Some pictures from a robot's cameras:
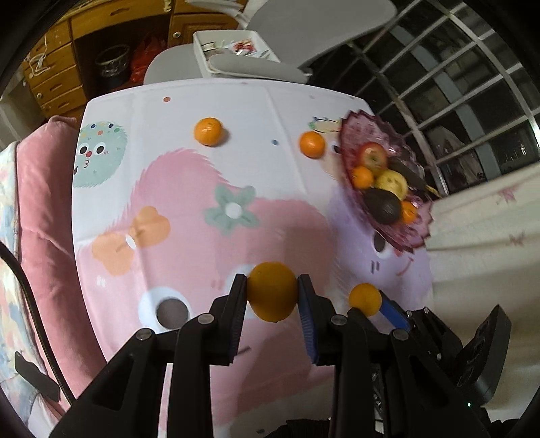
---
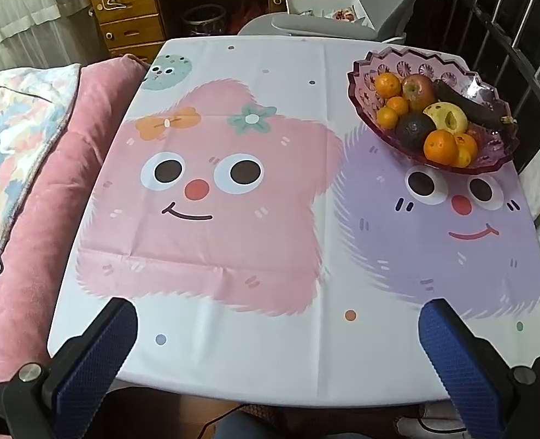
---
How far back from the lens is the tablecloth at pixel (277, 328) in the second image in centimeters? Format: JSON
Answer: {"value_cm": 35.5}
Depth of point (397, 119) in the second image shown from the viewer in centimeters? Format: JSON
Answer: {"value_cm": 44.2}
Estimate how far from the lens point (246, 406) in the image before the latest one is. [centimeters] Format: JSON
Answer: {"value_cm": 21.3}
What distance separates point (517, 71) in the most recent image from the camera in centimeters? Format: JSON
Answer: {"value_cm": 54.6}
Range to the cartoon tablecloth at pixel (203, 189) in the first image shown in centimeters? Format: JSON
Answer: {"value_cm": 25.9}
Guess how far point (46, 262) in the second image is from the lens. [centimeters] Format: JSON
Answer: {"value_cm": 56.2}
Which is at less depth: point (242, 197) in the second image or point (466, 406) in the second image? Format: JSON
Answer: {"value": "point (466, 406) in the second image"}
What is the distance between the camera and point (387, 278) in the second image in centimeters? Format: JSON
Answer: {"value_cm": 37.6}
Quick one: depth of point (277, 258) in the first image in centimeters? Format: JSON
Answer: {"value_cm": 27.6}
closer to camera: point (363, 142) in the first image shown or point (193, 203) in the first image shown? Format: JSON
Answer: {"value": "point (193, 203) in the first image shown"}
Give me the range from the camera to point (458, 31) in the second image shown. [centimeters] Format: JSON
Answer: {"value_cm": 78.8}
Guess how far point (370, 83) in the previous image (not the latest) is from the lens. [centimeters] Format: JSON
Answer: {"value_cm": 52.5}
